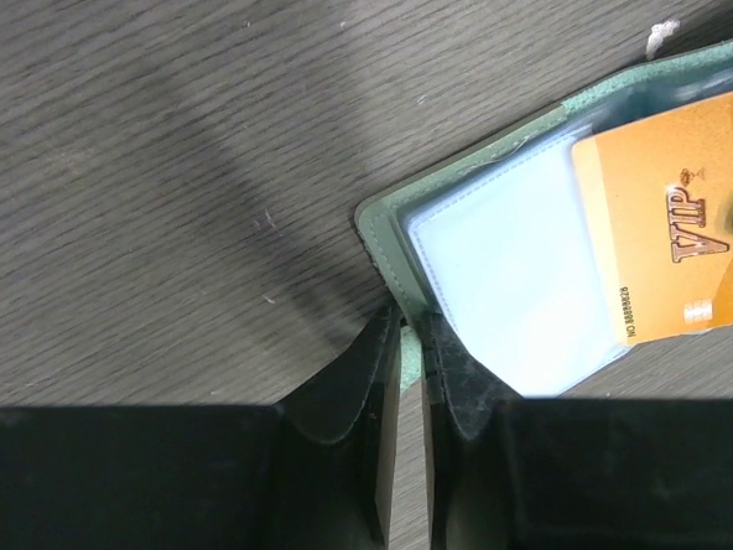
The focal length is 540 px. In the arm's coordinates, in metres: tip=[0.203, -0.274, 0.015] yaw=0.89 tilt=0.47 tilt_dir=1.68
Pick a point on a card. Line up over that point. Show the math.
Card: at (670, 171)
Spot straight below the gripper: (402, 314)
Error right in the image ≈ 0.072 m
Error up in the image ≈ 0.039 m
Image right, in the arm's axes = (cos(yaw), sin(yaw)) = (cos(0.89), sin(0.89)) = (0.629, 0.777)
Image up, in the arm's axes = (-sin(yaw), cos(yaw)) = (-0.777, 0.629)
Move = error right × image right + error up × image up = 0.072 × (0.629, 0.777) + 0.039 × (-0.777, 0.629) = (0.015, 0.080) m
Goal = tip + move = (0.203, -0.274) + (0.015, 0.080) = (0.218, -0.194) m
Distance to move = √(0.015² + 0.080²) = 0.081 m
Lined up before the move (within 0.02 m)? 0.081 ≥ 0.02, so no
